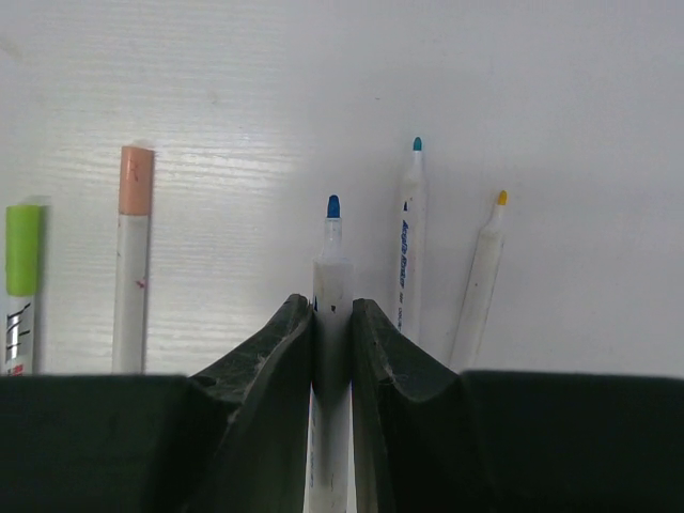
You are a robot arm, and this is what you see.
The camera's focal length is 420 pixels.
Camera-to-spot at 577,200 range?
About 21.7 cm
Tell me the distance from the viewpoint to the spot at 504,105.
About 20.6 cm
Please report the distance between the lens and the spot at 407,88.
About 20.0 cm
What distance is the spot at 445,145 from the camera at?
About 20.6 cm
Please tell me the depth of the spot at 239,205 as seen from the camera.
About 20.1 cm
Camera distance of the spot at 501,248?
About 21.5 cm
Tell me if the spot at 186,171 is nearer to the camera than 42 cm. (Y/N)
Y
